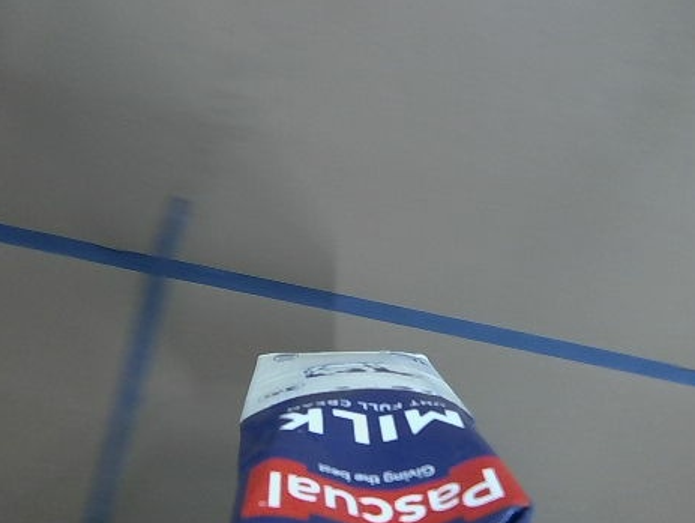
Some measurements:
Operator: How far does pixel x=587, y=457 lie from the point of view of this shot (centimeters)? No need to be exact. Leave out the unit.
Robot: 40
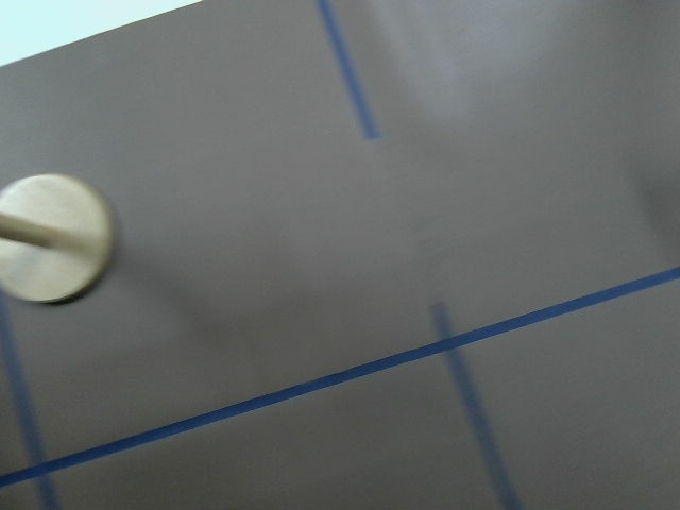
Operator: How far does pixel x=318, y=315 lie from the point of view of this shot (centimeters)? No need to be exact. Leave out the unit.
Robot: 46
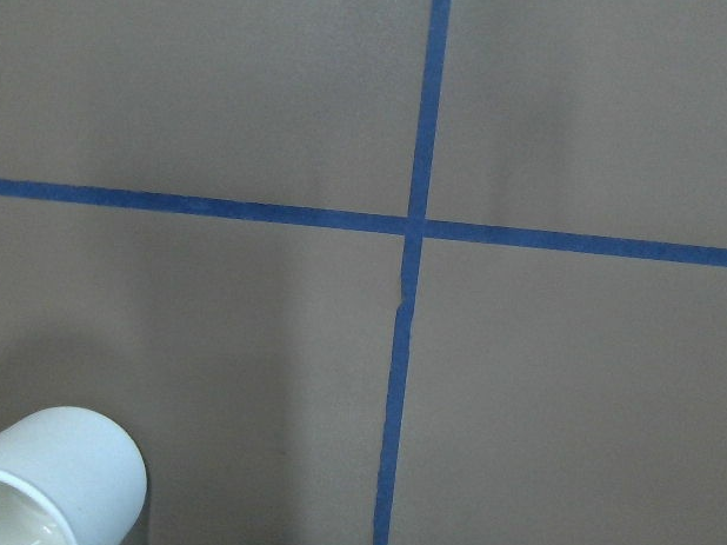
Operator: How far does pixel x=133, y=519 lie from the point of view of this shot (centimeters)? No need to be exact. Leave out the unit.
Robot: 30
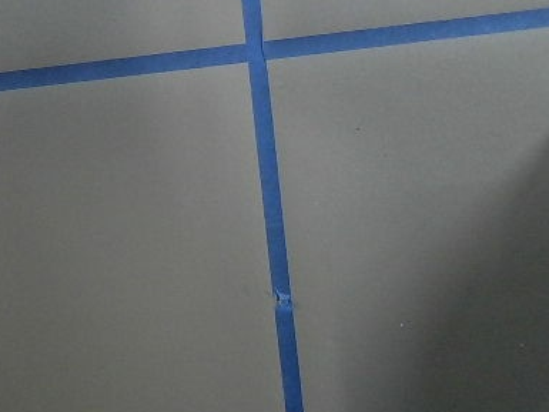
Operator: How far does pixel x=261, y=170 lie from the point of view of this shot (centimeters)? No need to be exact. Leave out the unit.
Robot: 35
